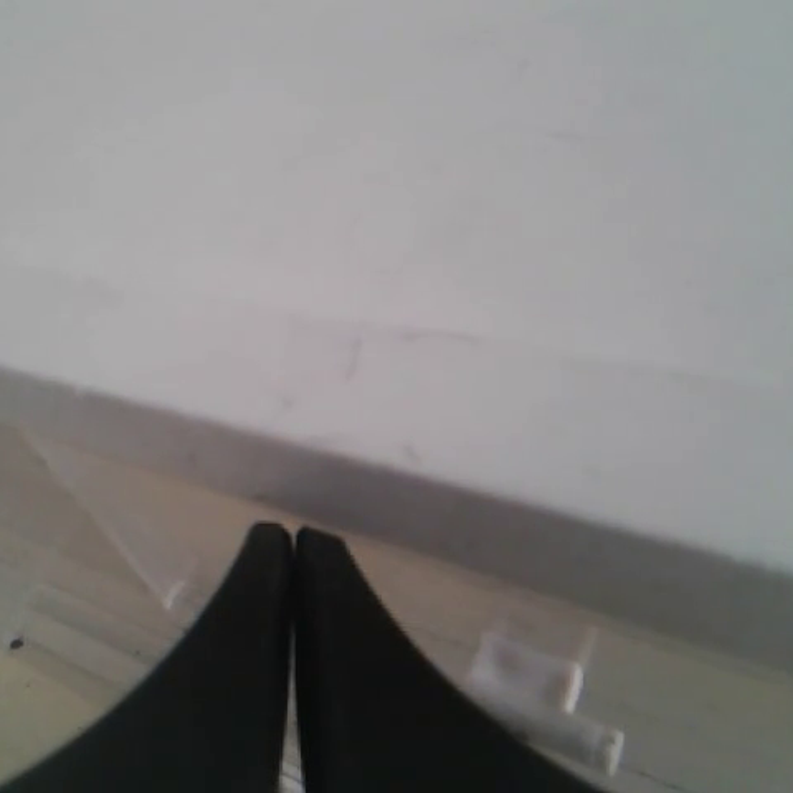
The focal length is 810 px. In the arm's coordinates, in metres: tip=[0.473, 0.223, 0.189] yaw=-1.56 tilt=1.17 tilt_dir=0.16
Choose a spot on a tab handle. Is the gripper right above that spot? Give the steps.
Tab handle: pixel (527, 671)
Spot straight below the gripper: (304, 577)
Error right in the image ~ 0.028 m
Error up in the image ~ -0.009 m
Image right, in the arm's axes = (cos(yaw), sin(yaw)) = (cos(-1.56), sin(-1.56)) = (0.011, -1.000)
Image up, in the arm's axes = (-sin(yaw), cos(yaw)) = (1.000, 0.011)
Move = error right * image right + error up * image up = 0.028 * (0.011, -1.000) + (-0.009) * (1.000, 0.011) = (-0.009, -0.028) m
New position = tip + move = (0.473, 0.223) + (-0.009, -0.028) = (0.464, 0.195) m
Length of the move = sqrt((-0.009)**2 + (-0.028)**2) = 0.029 m
Lined up (within 0.02 m)? 0.029 >= 0.02, so no
